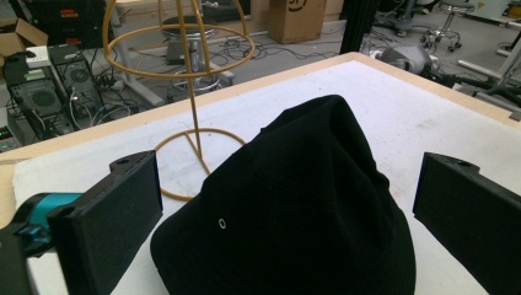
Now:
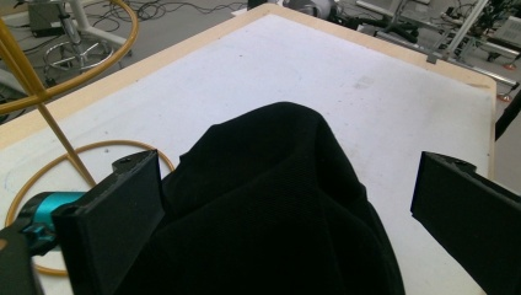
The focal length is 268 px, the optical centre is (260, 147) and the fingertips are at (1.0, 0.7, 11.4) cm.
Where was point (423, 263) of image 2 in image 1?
[442, 269]
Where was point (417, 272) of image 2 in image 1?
[433, 273]
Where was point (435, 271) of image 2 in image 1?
[453, 278]
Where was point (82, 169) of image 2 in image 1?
[192, 143]
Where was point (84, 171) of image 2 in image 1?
[193, 144]
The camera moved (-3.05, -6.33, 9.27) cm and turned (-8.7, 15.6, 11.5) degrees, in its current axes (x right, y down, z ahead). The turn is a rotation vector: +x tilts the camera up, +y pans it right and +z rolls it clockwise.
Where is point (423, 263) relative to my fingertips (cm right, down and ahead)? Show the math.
In image 1: (442, 269)
Lens distortion: small
Without the rotation = (442, 269) rotated by (8.7, -15.6, -11.5) degrees = (358, 185)
Shift in y = 185 − 263 = -78 px
Pixels from centre = 185 − 147 = 38 px
Depth = (focal length × move down − pixels from centre × move ahead) ÷ shift = (268 × (-6.33) − 38 × 9.27) ÷ (-78) = (-1696.44 − 352.26) ÷ (-78) = -2048.7 ÷ (-78) = 26.3 cm
Right of the camera ≈ 16.2 cm
Down from the camera ≈ 11.5 cm
From the fingertips = (right, down, depth) − fingertips = (16.2, 11.5, 26.3) − (1.0, 0.7, 11.4) = (15.2, 10.8, 14.9) cm
Between the fingers? no
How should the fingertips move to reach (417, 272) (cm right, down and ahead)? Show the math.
In image 1: (433, 273)
Lens distortion: small
Without the rotation = (433, 273) rotated by (8.7, -15.6, -11.5) degrees = (352, 191)
Shift in y = 191 − 272 = -81 px
Pixels from centre = 191 − 147 = 44 px
Depth = (focal length × move down − pixels from centre × move ahead) ÷ shift = (268 × (-6.33) − 44 × 9.27) ÷ (-81) = (-1696.44 − 407.88) ÷ (-81) = -2104.32 ÷ (-81) = 26.0 cm
Right of the camera ≈ 15.4 cm
Down from the camera ≈ 12.3 cm
From the fingertips = (right, down, depth) − fingertips = (15.4, 12.3, 26.0) − (1.0, 0.7, 11.4) = (14.4, 11.6, 14.6) cm
Between the fingers? no
